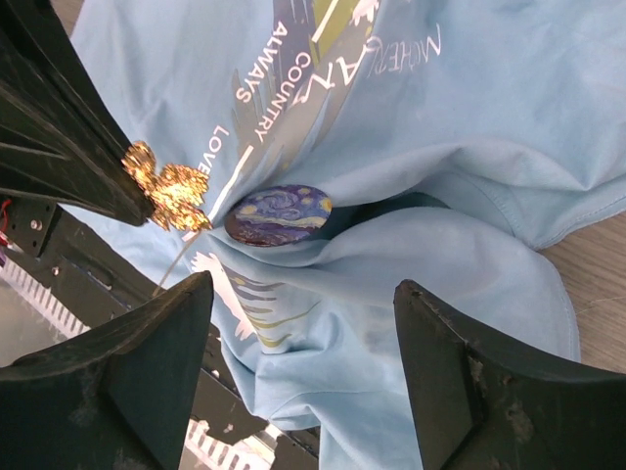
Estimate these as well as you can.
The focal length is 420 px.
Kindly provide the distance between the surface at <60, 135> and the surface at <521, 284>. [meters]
Approximately 0.217 meters.
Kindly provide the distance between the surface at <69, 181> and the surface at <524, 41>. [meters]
Approximately 0.263 meters.
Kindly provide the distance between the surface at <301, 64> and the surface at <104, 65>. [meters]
Approximately 0.213 meters.
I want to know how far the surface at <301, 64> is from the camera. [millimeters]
The camera is 320 millimeters from the surface at <301, 64>.
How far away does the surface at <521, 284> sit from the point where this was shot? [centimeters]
The camera is 21.7 centimeters from the surface at <521, 284>.
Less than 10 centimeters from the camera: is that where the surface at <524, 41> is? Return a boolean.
false
